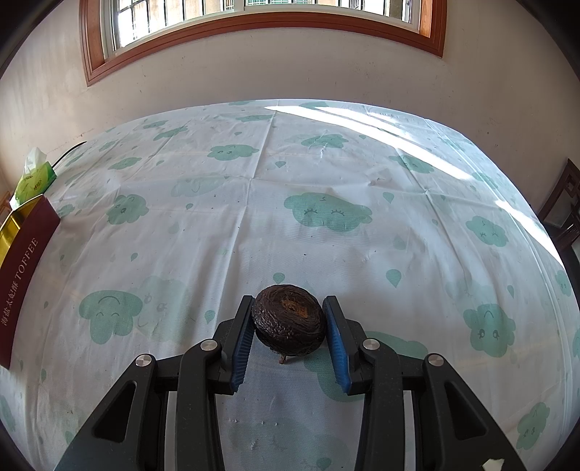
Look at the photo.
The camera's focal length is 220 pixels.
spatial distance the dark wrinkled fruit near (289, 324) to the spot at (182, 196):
17 centimetres
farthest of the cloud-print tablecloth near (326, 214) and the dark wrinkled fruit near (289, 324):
the cloud-print tablecloth
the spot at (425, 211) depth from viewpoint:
18 centimetres
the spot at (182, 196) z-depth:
20 centimetres
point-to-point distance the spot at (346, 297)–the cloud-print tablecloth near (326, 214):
7 centimetres
